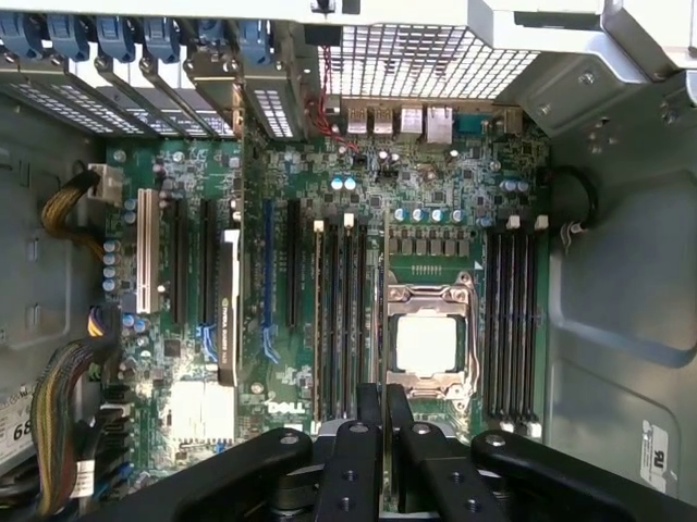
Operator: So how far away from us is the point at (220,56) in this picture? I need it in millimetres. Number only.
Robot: 197
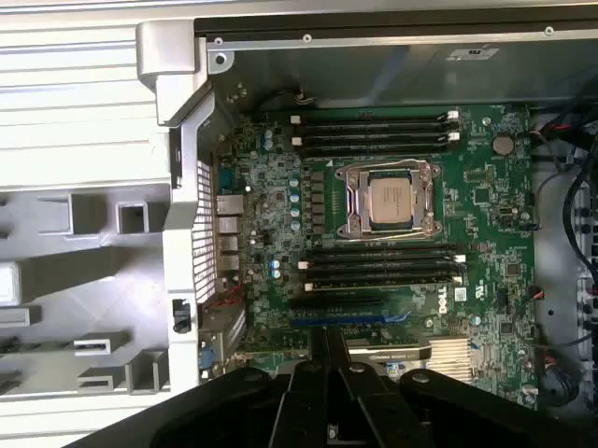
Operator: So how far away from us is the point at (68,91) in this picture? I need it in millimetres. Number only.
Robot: 378
